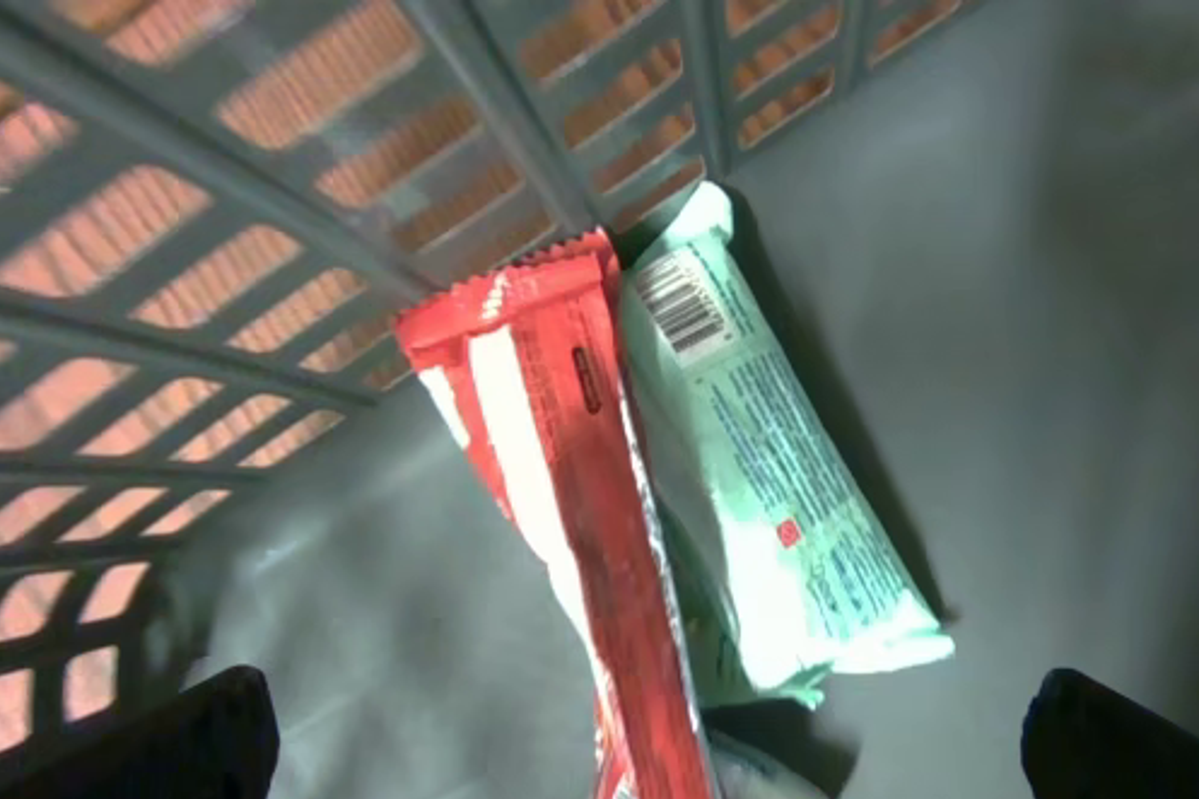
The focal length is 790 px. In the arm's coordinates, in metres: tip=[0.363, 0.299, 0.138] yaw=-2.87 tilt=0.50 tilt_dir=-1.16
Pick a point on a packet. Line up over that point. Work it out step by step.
Packet: at (782, 546)
Where the gripper would land: (665, 619)
Gap right in the picture ≈ 0.025 m
Gap up in the picture ≈ 0.012 m
Picture right, in the arm's axes = (cos(yaw), sin(yaw)) = (cos(-2.87), sin(-2.87)) = (-0.963, -0.268)
Picture up, in the arm's axes = (-sin(yaw), cos(yaw)) = (0.268, -0.963)
Move = gap right × picture right + gap up × picture up = 0.025 × (-0.963, -0.268) + 0.012 × (0.268, -0.963) = (-0.021, -0.018) m
New position = tip + move = (0.363, 0.299) + (-0.021, -0.018) = (0.342, 0.281) m
Distance to move = √((-0.021)² + (-0.018)²) = 0.028 m
Lined up before the move (within 0.02 m)? 0.028 ≥ 0.02, so no
